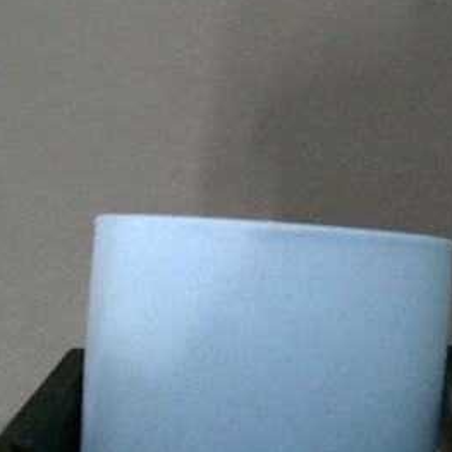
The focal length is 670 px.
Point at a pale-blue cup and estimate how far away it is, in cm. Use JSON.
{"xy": [267, 356], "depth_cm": 10.5}
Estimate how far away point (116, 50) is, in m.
0.241
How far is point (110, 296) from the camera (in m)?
0.118
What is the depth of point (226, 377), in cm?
10.6
